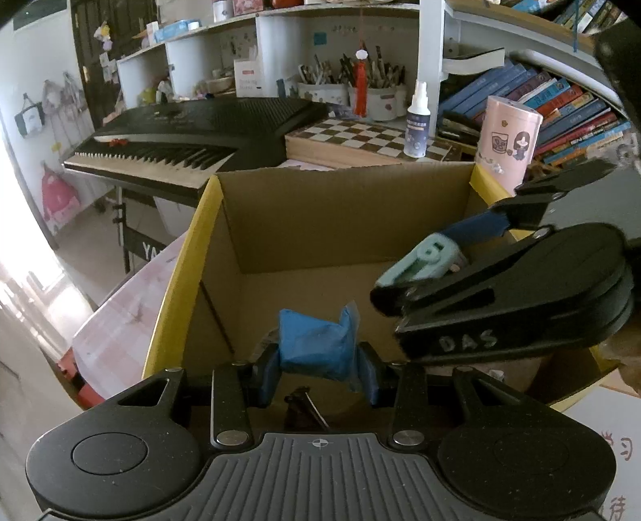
Find the depth of the point at column 423, row 254.
Answer: 7.1 inches
Which is closer to the camera if you compare the point at column 415, row 223 and the point at column 443, row 314?
Answer: the point at column 443, row 314
How much more remote from the camera is the point at column 117, row 86 than the point at column 493, row 72?
Answer: 33.4 inches
What is the distance between the camera and the point at column 269, row 135?
Answer: 20.5 inches
